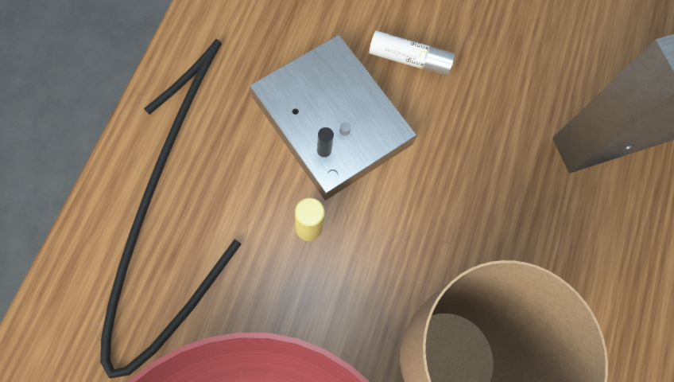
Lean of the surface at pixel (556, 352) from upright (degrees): 3°
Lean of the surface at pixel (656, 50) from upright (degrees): 1°
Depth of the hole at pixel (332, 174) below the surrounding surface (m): 0.003 meters
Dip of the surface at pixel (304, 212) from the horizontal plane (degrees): 0°
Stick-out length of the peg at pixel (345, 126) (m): 0.007 meters
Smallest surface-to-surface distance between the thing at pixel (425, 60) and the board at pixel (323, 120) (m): 0.015 meters
